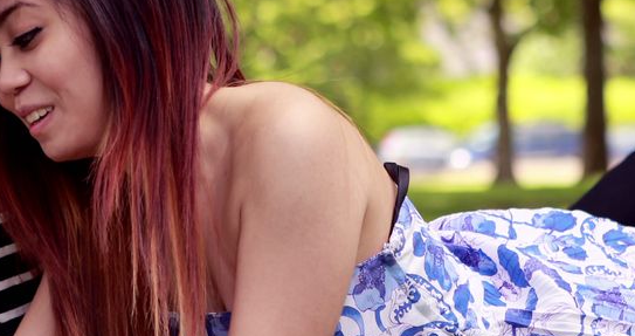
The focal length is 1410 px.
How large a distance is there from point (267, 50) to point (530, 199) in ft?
65.5

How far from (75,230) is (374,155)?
2.35 ft

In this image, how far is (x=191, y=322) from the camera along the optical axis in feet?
9.83

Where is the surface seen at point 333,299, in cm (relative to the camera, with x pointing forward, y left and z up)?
(283, -3, -26)

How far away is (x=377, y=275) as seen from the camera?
10.5ft

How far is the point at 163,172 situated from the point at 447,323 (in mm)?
806

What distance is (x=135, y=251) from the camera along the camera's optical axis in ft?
9.54

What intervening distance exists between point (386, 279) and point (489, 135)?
39259mm

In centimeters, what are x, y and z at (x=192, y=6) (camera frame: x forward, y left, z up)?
(295, 26, 34)

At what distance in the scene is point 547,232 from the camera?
3850mm

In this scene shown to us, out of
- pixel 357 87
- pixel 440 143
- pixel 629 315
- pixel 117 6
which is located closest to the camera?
pixel 117 6

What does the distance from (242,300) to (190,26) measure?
0.60 metres

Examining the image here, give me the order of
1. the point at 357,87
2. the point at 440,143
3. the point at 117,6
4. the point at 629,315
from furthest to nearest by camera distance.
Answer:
the point at 440,143, the point at 357,87, the point at 629,315, the point at 117,6

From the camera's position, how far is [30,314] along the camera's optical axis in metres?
3.28

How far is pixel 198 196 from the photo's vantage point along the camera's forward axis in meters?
2.97

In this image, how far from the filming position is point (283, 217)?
2.76 m

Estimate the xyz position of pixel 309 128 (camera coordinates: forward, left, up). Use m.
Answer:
(2.80, 0.02, 0.08)

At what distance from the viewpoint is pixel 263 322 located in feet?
9.07

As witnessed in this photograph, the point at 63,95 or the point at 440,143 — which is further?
the point at 440,143

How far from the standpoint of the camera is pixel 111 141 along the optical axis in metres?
2.88

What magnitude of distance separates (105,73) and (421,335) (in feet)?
3.14

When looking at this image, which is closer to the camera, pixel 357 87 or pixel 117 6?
pixel 117 6

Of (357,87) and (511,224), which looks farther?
(357,87)
